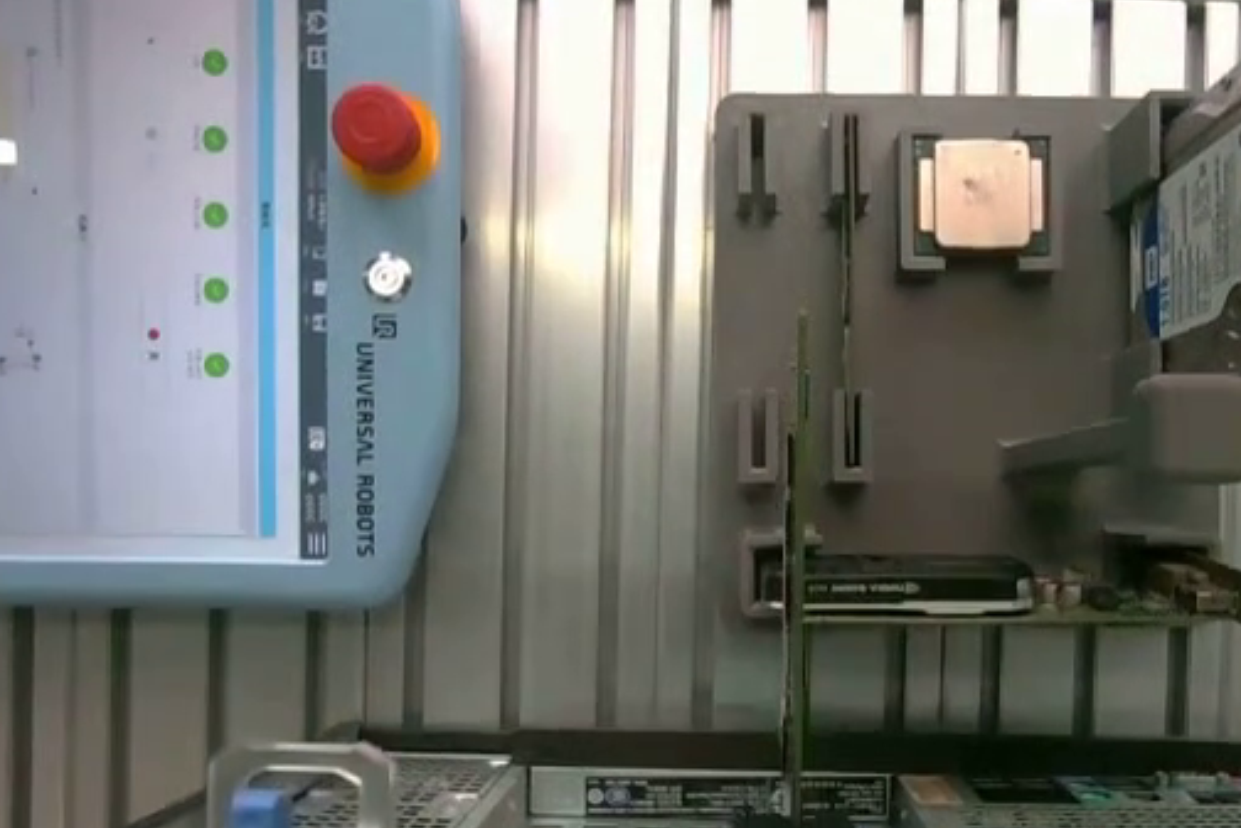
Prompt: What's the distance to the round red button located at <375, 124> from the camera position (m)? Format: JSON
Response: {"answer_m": 0.336}

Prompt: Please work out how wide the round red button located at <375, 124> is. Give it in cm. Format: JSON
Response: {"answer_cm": 2.9}

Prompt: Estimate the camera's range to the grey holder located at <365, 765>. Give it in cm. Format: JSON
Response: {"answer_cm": 26.3}

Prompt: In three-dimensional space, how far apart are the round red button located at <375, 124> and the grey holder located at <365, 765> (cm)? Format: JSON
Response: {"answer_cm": 22.1}

